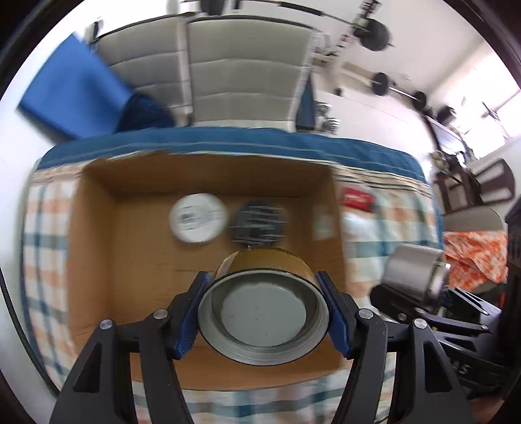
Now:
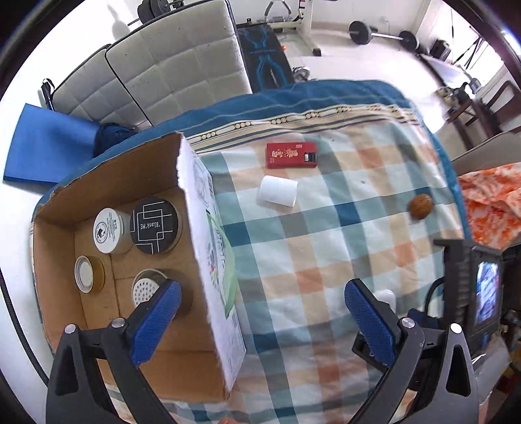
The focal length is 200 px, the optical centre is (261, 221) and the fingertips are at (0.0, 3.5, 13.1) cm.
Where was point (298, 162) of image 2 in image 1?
[362, 206]
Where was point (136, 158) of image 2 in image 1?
[285, 167]
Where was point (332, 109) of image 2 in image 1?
[386, 174]
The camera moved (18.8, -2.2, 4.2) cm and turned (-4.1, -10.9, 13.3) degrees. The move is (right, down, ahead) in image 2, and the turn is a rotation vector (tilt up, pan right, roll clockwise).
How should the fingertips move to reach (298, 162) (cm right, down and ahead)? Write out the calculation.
Match in image 1: (362, 206)
Lens distortion: too large to triangulate
Depth ≈ 25.4 cm
Right of the camera ≈ 4.8 cm
Down from the camera ≈ -7.8 cm
From the fingertips = (right, down, depth) - fingertips = (4.8, -7.8, 25.4) - (0.0, 3.5, 13.1) = (4.8, -11.3, 12.3) cm
Between the fingers? no
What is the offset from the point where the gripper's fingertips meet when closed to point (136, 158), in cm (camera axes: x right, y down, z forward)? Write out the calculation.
Match in image 1: (285, 167)
Lens distortion: too large to triangulate
Depth ≈ 17.8 cm
Right of the camera ≈ -13.5 cm
Down from the camera ≈ -6.8 cm
From the fingertips = (right, down, depth) - fingertips = (-13.5, -6.8, 17.8) - (0.0, 3.5, 13.1) = (-13.5, -10.3, 4.7) cm
Between the fingers? no
